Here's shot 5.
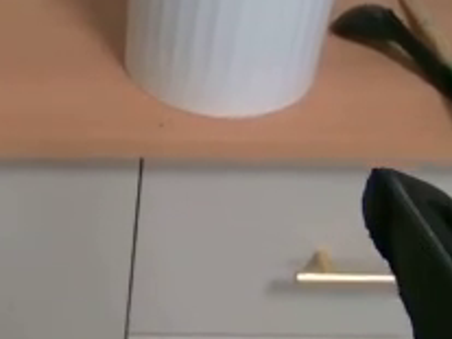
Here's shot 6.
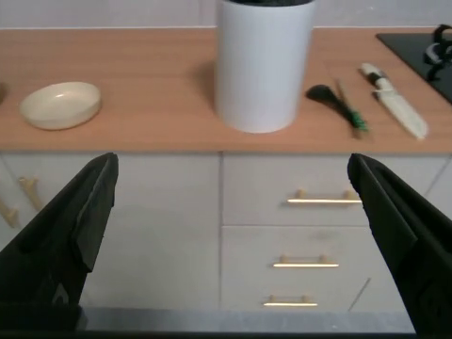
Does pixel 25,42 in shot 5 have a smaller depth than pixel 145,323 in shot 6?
yep
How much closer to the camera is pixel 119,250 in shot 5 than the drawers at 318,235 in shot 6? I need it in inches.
4.6 in
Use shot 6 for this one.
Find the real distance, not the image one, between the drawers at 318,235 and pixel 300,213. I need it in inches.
3.5 in
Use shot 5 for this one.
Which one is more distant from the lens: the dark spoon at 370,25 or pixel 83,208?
the dark spoon at 370,25
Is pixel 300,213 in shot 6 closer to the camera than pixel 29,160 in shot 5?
nope
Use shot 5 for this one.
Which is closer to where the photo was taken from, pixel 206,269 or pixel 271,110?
pixel 271,110
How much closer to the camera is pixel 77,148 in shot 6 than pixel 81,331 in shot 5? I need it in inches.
5.7 in
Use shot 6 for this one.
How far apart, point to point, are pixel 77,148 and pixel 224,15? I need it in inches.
11.4 in
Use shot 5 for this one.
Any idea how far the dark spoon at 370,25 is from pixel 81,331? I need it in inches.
13.4 in
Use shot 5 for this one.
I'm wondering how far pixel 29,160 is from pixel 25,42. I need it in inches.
4.5 in
